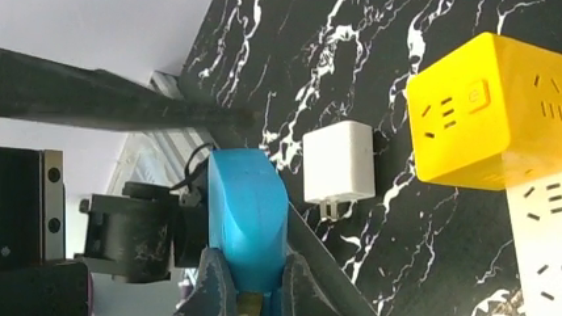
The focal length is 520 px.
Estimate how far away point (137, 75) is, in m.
0.73
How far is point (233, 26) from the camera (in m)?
0.59
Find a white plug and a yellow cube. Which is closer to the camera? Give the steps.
White plug: pixel (336, 150), depth ≈ 39.4 cm
Yellow cube: pixel (494, 110), depth ≈ 22.9 cm
Comparison: 22.9 < 39.4
Answer: yellow cube
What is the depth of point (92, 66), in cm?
68.9
